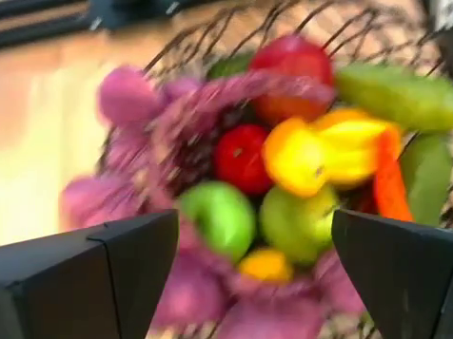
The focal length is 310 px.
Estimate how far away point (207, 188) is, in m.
0.266
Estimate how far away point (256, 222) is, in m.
0.282
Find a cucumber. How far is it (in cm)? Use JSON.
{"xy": [403, 95], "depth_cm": 25.5}
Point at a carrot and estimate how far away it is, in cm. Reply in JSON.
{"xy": [387, 177], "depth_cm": 24.7}
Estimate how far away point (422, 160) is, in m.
0.258
